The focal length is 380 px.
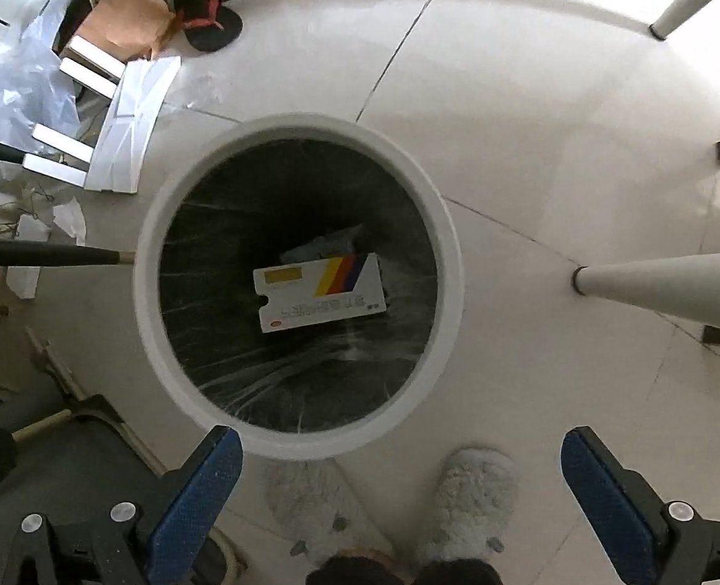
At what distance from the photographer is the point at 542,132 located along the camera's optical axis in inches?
19.38

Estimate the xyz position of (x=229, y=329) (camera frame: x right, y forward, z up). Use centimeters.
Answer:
(-13.3, 37.0, -3.6)

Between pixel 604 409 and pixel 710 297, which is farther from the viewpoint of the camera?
pixel 604 409

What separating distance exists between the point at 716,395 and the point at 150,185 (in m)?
1.08

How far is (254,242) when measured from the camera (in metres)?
0.41

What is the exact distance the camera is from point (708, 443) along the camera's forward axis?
44.7 centimetres

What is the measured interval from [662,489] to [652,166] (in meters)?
0.58

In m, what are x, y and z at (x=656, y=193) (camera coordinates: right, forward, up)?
(0.473, 0.467, 0.175)

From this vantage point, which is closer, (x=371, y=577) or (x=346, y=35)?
(x=371, y=577)

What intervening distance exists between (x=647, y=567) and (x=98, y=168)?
795 mm

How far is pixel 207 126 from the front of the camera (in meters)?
0.56

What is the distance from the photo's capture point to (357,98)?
20.72 inches

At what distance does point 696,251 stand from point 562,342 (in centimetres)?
31.5

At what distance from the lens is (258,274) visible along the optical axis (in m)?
0.42

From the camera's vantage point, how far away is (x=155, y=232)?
27.5 centimetres

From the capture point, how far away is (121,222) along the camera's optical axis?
1.898ft

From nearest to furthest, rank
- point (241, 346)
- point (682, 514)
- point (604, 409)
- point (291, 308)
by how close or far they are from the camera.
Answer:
point (682, 514), point (241, 346), point (291, 308), point (604, 409)

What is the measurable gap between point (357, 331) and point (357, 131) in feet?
0.90

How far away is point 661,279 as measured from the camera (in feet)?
0.91

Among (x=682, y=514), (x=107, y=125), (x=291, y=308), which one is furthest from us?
(x=107, y=125)

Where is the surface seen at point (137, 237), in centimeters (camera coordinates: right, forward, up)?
(-38.5, 57.4, 10.1)

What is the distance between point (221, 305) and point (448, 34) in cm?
53.2
